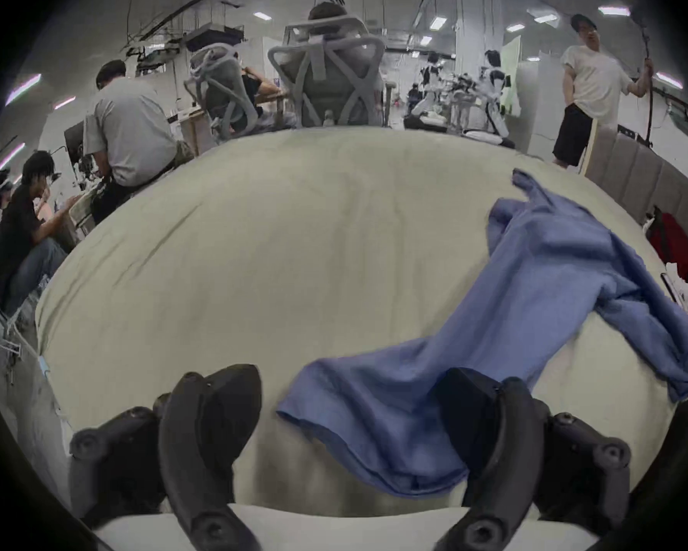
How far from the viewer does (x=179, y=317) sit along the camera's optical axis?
0.14 metres

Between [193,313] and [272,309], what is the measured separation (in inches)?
2.70

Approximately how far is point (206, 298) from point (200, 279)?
2.8 centimetres

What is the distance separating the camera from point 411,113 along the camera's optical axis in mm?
2742

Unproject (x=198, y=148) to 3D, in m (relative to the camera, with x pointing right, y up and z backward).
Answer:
(-1.509, 1.288, -1.681)

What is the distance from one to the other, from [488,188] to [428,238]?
219 mm

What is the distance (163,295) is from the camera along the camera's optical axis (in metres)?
0.16

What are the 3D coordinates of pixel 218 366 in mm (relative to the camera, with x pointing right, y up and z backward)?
(-78, -57, -116)

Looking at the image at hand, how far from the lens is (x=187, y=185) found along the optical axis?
39.0 centimetres

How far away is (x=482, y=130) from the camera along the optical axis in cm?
204.3

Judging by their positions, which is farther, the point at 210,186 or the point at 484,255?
the point at 210,186

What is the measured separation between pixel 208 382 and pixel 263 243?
0.478 ft

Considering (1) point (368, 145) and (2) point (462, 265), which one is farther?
(1) point (368, 145)

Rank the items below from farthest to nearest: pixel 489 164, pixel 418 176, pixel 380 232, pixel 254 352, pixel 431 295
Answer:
pixel 489 164 > pixel 418 176 > pixel 380 232 > pixel 431 295 > pixel 254 352

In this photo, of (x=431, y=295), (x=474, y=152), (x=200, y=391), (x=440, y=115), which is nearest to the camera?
(x=200, y=391)

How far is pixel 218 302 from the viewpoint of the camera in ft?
0.50

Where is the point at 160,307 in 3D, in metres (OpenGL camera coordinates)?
(-0.161, -0.029, -0.148)

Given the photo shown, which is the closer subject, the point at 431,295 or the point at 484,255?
the point at 431,295

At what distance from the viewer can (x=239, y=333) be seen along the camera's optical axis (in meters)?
0.13

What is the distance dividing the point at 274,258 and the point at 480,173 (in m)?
0.41

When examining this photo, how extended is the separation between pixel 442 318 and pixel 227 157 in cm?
70.2

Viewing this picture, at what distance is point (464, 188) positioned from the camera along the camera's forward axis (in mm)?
288

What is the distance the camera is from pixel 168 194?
365mm
